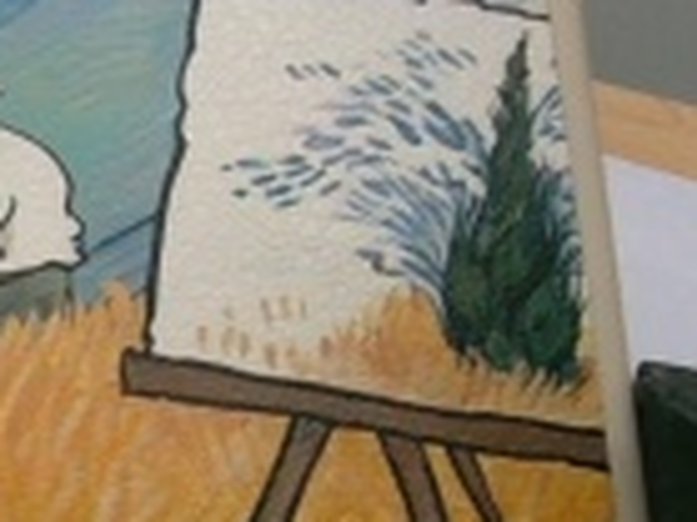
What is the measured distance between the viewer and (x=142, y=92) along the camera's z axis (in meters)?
0.10

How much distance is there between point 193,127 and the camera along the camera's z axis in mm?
95

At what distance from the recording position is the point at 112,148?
0.09 m

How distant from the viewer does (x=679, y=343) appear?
376 mm

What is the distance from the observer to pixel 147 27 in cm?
9.8

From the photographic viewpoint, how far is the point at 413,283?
0.09 m

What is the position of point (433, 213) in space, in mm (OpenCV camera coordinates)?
(7, -4, 97)

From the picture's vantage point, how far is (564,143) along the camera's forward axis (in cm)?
10.2

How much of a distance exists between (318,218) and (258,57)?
16 mm

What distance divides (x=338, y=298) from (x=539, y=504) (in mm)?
23

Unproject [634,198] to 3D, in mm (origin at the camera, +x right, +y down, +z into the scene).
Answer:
(102, -22, 450)

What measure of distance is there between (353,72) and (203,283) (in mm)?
24

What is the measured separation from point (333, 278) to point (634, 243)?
13.62 inches

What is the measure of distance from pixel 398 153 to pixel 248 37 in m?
0.02

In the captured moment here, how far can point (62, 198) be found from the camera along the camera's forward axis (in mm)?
90

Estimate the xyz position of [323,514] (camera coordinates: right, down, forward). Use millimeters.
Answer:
(-2, 20, 87)

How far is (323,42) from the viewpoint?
10.1cm
